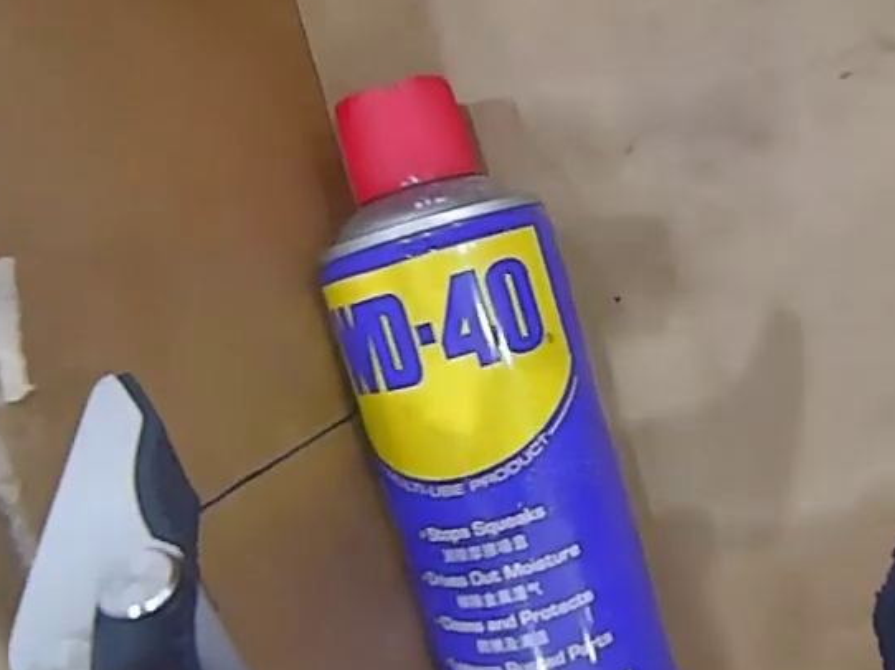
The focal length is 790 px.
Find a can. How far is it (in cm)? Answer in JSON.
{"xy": [499, 507], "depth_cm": 19.4}
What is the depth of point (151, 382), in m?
0.15
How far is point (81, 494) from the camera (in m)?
0.10
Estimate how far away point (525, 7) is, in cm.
23.3
